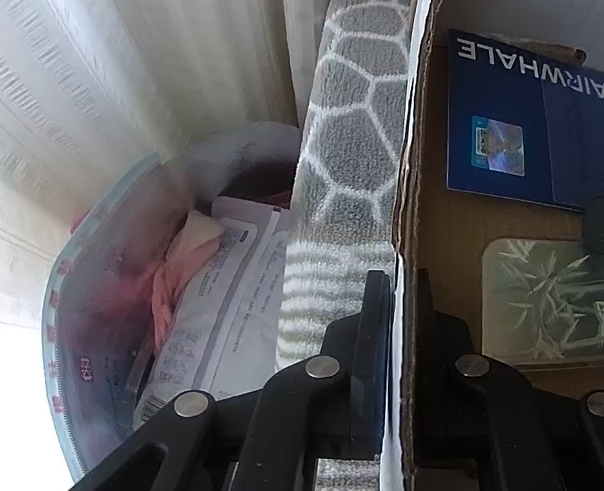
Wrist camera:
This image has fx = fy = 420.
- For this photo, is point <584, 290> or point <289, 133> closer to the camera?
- point <584, 290>
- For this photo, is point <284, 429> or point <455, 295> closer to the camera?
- point <284, 429>
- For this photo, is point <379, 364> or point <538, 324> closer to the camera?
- point <379, 364>
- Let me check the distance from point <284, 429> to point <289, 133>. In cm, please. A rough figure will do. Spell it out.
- thirty-eight centimetres
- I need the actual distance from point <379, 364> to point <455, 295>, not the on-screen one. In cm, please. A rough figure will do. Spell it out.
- five centimetres
